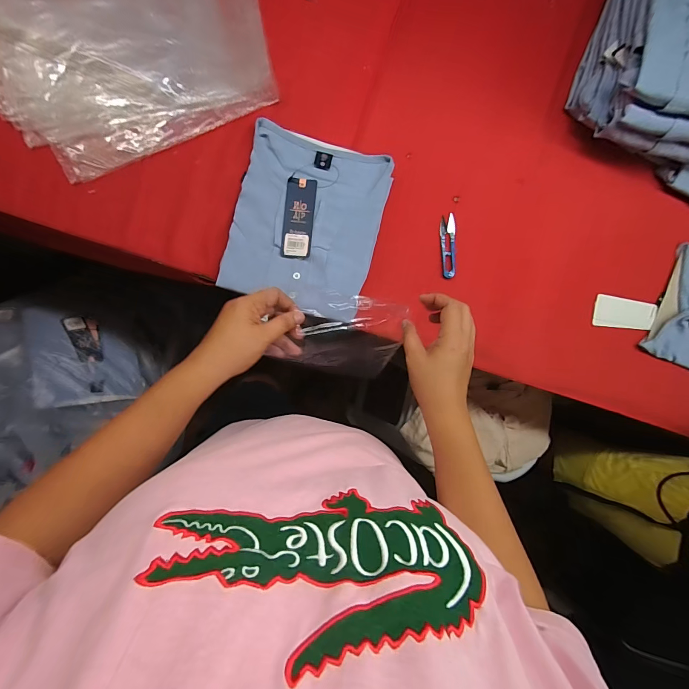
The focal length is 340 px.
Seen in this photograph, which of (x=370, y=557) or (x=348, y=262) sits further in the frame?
(x=348, y=262)

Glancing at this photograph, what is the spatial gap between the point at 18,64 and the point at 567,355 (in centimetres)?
97.6

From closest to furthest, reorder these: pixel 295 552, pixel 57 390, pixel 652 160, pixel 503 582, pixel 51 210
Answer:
1. pixel 295 552
2. pixel 503 582
3. pixel 51 210
4. pixel 652 160
5. pixel 57 390

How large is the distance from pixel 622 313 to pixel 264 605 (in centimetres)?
71.2

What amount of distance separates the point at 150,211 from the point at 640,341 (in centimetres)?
86.1

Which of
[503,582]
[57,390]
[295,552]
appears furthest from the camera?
[57,390]

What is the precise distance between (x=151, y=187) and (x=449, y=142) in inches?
18.74

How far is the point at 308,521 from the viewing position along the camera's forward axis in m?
0.232

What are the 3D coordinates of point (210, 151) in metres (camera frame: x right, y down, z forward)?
(-0.203, -0.293, 0.518)

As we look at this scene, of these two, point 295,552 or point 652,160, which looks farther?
point 652,160

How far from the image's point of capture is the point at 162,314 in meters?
0.968

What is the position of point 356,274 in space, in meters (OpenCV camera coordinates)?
(0.018, -0.106, 0.522)

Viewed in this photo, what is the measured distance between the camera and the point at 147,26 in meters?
0.502

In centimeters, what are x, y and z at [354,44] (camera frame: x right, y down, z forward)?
(1.6, -48.0, 54.7)

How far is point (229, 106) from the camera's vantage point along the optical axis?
1.716 ft

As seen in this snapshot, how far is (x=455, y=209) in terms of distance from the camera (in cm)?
56.5

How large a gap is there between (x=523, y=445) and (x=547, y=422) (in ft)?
0.285

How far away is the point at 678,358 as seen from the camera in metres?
0.618

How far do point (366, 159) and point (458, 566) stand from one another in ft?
1.727

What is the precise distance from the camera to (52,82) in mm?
492

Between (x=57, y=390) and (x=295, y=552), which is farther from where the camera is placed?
(x=57, y=390)

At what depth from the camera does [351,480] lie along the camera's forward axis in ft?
0.933

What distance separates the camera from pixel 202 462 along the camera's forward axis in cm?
26.6
